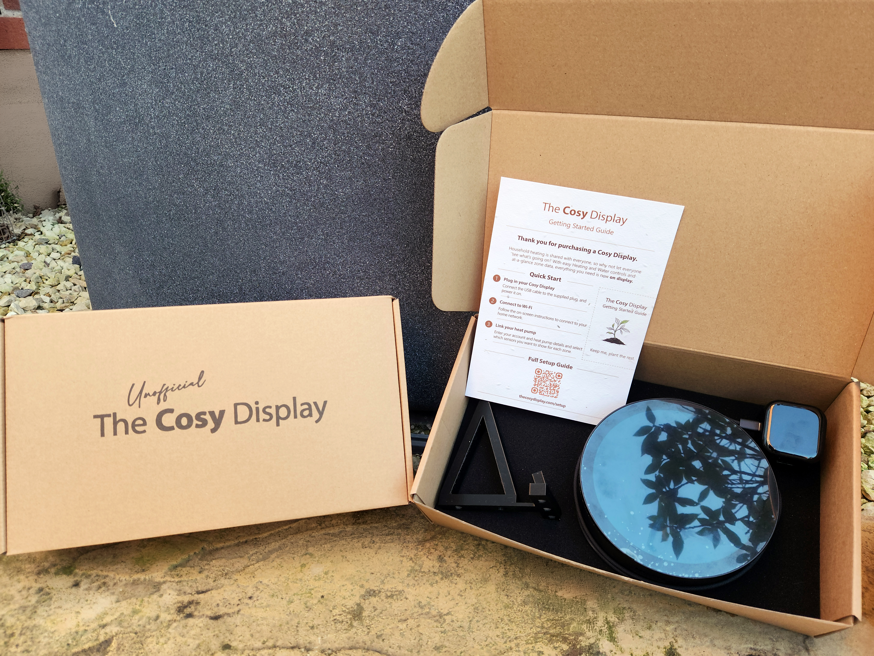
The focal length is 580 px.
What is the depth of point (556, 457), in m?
0.524
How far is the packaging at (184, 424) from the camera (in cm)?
53.1
